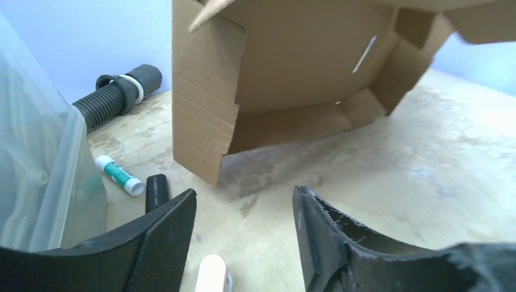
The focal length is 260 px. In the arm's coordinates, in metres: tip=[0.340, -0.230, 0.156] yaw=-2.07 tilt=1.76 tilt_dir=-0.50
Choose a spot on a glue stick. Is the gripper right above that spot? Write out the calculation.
Glue stick: at (115, 171)
Spot straight below the gripper: below the picture
Error right in the picture ≈ -0.178 m
Error up in the picture ≈ 0.140 m
Picture right, in the arm's axes = (cos(yaw), sin(yaw)) = (cos(-2.07), sin(-2.07)) = (-0.479, -0.878)
Picture up, in the arm's axes = (-sin(yaw), cos(yaw)) = (0.878, -0.479)
Move = error right * picture right + error up * picture up = -0.178 * (-0.479, -0.878) + 0.140 * (0.878, -0.479) = (0.208, 0.089) m
New position = tip + move = (0.340, -0.230) + (0.208, 0.089) = (0.548, -0.141) m
Length of the move = sqrt(0.208^2 + 0.089^2) = 0.226 m
Lined up (within 0.02 m)? 0.226 >= 0.02, so no
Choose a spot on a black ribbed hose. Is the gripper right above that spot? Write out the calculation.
Black ribbed hose: at (110, 101)
Spot straight below the gripper: below the picture
Error right in the picture ≈ -0.239 m
Error up in the picture ≈ 0.279 m
Picture right, in the arm's axes = (cos(yaw), sin(yaw)) = (cos(-2.07), sin(-2.07)) = (-0.479, -0.878)
Picture up, in the arm's axes = (-sin(yaw), cos(yaw)) = (0.878, -0.479)
Move = error right * picture right + error up * picture up = -0.239 * (-0.479, -0.878) + 0.279 * (0.878, -0.479) = (0.359, 0.076) m
New position = tip + move = (0.340, -0.230) + (0.359, 0.076) = (0.699, -0.154) m
Length of the move = sqrt(0.359^2 + 0.076^2) = 0.367 m
Lined up (within 0.02 m)? 0.367 >= 0.02, so no
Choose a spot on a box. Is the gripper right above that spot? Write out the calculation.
Box: at (294, 68)
Spot straight below the gripper: below the picture
Error right in the picture ≈ 0.049 m
Error up in the picture ≈ 0.217 m
Picture right, in the arm's axes = (cos(yaw), sin(yaw)) = (cos(-2.07), sin(-2.07)) = (-0.479, -0.878)
Picture up, in the arm's axes = (-sin(yaw), cos(yaw)) = (0.878, -0.479)
Move = error right * picture right + error up * picture up = 0.049 * (-0.479, -0.878) + 0.217 * (0.878, -0.479) = (0.167, -0.147) m
New position = tip + move = (0.340, -0.230) + (0.167, -0.147) = (0.507, -0.377) m
Length of the move = sqrt(0.167^2 + (-0.147)^2) = 0.222 m
Lined up (within 0.02 m)? 0.222 >= 0.02, so no
